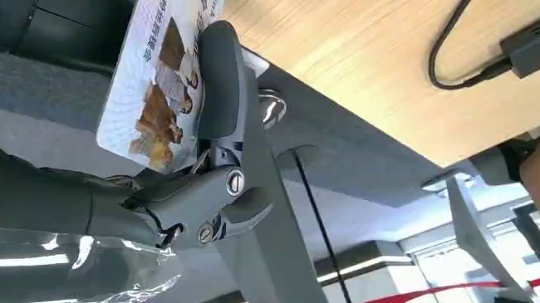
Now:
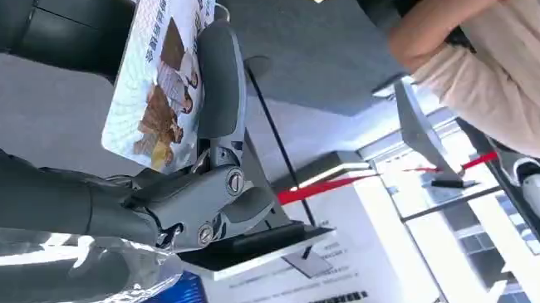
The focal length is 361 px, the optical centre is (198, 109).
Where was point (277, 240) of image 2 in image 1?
out of view
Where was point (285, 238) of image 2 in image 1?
out of view
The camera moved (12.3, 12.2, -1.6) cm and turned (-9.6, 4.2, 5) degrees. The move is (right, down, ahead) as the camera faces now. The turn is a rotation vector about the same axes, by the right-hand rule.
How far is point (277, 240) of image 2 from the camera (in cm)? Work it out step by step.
Same point in image 1: out of view, so can't triangulate
Depth: about 96.1 cm
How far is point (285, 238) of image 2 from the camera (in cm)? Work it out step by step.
Same point in image 1: out of view, so can't triangulate
Depth: about 98.2 cm
